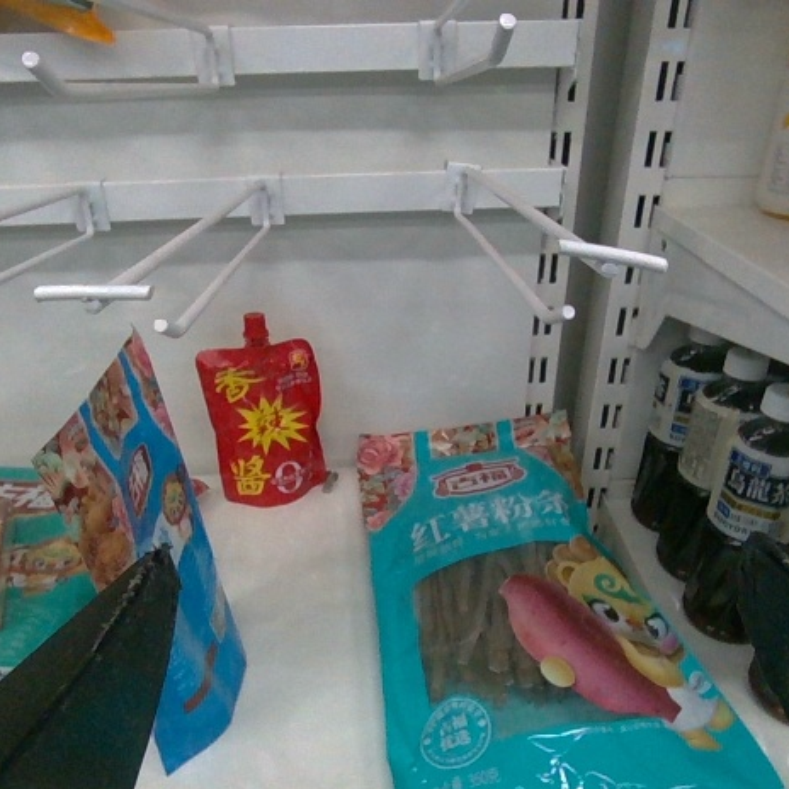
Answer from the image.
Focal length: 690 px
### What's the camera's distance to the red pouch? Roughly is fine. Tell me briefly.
Looks like 57 cm.

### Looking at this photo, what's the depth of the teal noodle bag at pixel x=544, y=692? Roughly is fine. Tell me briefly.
It's roughly 39 cm from the lens.

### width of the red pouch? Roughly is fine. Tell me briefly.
Somewhere near 9 cm.

